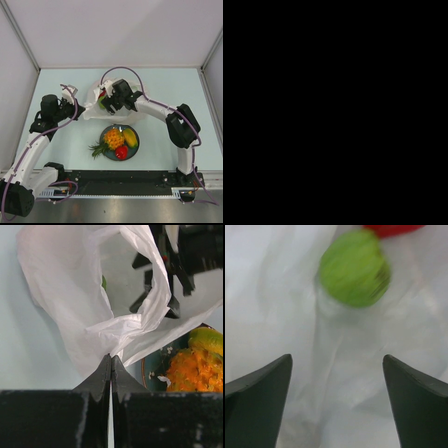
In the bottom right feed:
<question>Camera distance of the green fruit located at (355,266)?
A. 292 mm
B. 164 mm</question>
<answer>B</answer>
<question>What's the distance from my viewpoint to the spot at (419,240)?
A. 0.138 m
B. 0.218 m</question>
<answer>B</answer>
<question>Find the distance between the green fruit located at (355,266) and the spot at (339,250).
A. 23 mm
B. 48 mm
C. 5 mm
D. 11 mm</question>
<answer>A</answer>
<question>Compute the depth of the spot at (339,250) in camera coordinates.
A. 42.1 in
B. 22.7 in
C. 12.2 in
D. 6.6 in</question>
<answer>D</answer>
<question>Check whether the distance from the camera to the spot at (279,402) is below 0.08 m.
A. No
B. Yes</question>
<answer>A</answer>
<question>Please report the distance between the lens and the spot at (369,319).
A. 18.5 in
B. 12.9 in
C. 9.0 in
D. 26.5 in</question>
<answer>C</answer>
